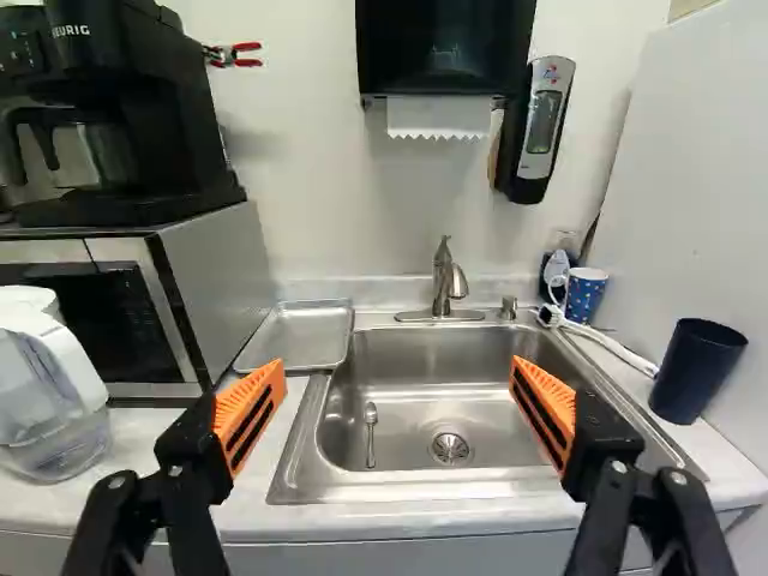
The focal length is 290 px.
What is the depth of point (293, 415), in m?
0.514
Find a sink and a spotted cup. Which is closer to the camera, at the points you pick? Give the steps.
Sink: at (414, 489), depth ≈ 39.8 cm
Spotted cup: at (585, 294), depth ≈ 73.0 cm
Compare the depths: 39.8 < 73.0
Closer to the camera: sink
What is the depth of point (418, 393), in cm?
81.8
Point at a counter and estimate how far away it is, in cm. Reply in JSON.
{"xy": [360, 520], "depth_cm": 36.7}
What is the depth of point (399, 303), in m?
0.889
